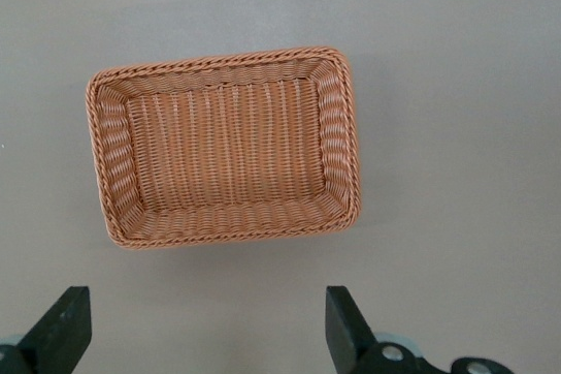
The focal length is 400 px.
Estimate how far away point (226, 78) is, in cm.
55.3
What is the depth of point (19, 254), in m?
0.611
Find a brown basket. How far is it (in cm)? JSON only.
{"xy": [232, 147], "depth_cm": 57.9}
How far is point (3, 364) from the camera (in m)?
0.100
